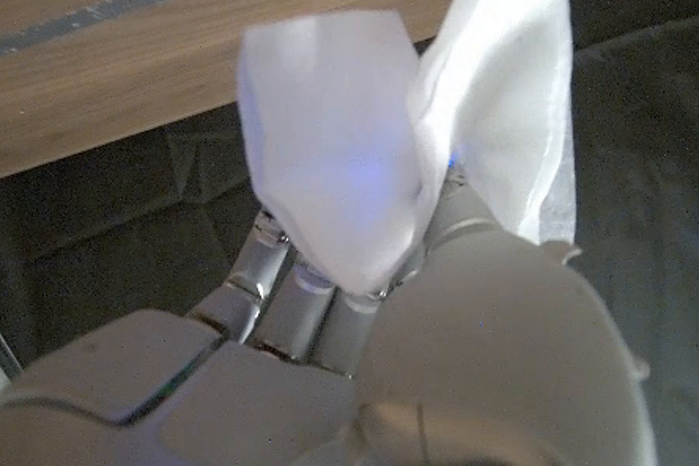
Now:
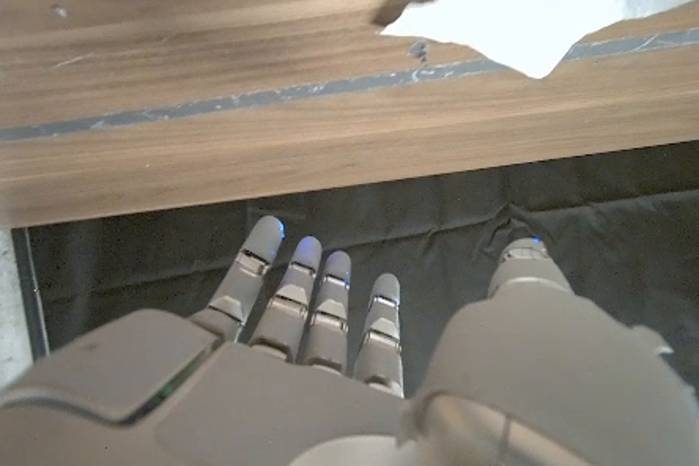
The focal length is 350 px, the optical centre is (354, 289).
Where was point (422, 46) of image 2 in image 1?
out of view
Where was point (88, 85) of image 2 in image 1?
out of view
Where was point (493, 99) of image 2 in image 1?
out of view
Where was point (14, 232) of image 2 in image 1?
out of view
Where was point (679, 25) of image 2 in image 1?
out of view
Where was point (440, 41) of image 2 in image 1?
out of view
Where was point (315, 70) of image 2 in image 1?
out of view
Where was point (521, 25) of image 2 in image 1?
out of view
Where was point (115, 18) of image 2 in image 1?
out of view
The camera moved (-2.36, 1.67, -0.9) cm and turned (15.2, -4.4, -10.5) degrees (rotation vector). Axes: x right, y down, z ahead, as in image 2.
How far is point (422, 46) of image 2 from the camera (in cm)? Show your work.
Same point in image 1: out of view, so can't triangulate
Depth by eye ≈ 23.8 cm
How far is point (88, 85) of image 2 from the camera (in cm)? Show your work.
Same point in image 1: out of view, so can't triangulate
Depth by eye ≈ 23.2 cm
